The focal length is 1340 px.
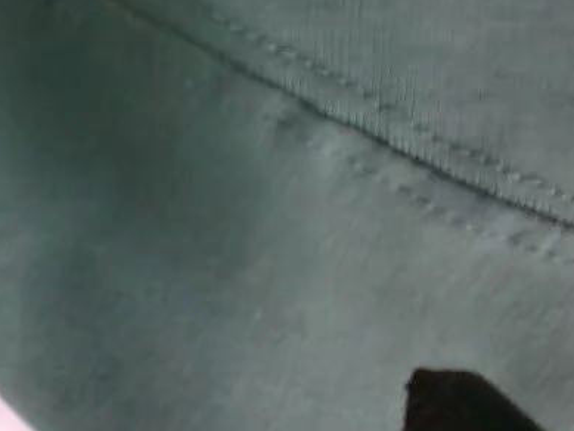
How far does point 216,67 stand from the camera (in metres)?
0.151

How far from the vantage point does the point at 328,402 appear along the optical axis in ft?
0.568

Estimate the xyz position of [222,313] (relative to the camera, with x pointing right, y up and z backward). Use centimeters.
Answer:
(-0.8, -1.2, -16.4)

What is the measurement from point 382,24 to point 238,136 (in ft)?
0.068

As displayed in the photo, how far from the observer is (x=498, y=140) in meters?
0.160

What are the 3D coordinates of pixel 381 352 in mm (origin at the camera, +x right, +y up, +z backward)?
(12, -17, -171)

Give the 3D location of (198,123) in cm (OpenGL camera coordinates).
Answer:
(-1.0, 1.1, -15.3)

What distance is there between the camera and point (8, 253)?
0.155m

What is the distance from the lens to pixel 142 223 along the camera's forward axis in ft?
0.514

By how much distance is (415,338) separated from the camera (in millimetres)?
170

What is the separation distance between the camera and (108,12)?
0.477 ft

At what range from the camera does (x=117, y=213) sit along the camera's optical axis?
156 mm

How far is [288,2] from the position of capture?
149 millimetres

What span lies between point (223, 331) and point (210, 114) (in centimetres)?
2.9

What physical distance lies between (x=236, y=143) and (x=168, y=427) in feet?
0.128

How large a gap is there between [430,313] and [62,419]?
0.155ft

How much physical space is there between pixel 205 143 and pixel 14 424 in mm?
44
